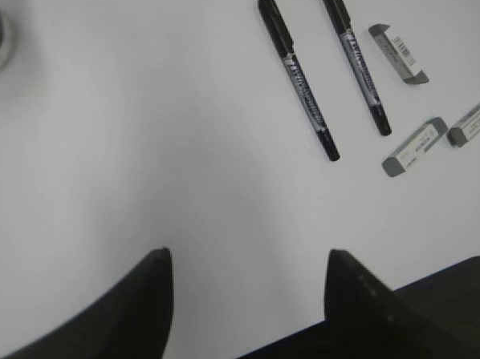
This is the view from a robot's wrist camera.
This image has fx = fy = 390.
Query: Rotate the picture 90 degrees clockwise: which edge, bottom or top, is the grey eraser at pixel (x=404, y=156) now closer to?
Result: Bottom
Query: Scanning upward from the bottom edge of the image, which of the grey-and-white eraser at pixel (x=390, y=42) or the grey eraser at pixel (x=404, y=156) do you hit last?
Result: The grey-and-white eraser
